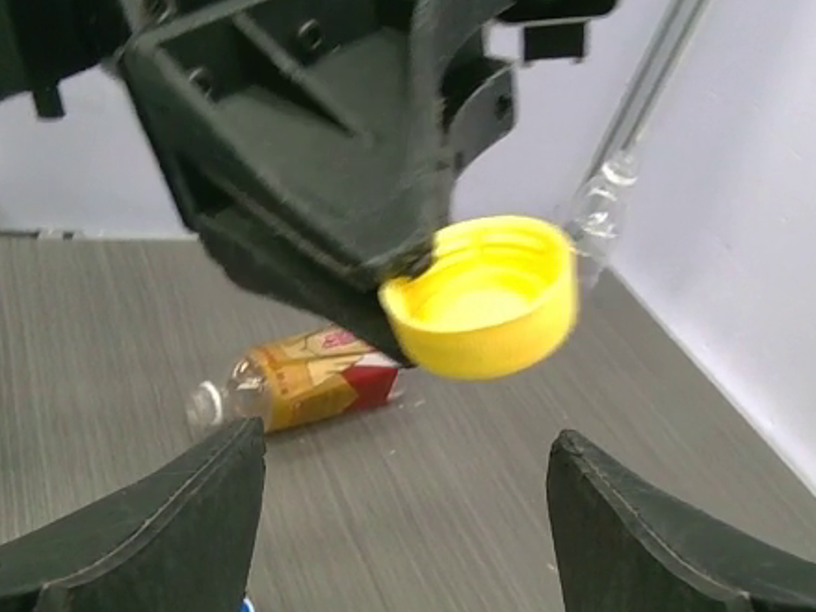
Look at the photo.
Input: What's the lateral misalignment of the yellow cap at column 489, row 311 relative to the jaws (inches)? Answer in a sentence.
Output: Taken left-right from the claw, the yellow cap at column 489, row 311 is located 0.6 inches right.
